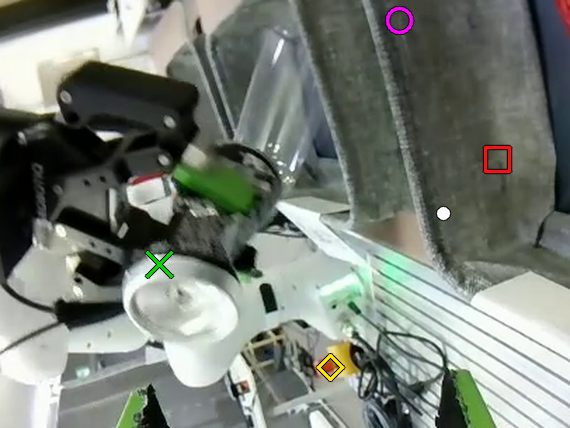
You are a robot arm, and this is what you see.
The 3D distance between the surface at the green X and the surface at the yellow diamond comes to 0.943 m.
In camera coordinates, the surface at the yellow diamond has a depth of 1.075 m.
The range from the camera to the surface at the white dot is 0.312 m.
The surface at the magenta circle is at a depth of 0.279 m.
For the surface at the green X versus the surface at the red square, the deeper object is the surface at the red square.
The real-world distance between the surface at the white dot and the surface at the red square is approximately 0.055 m.
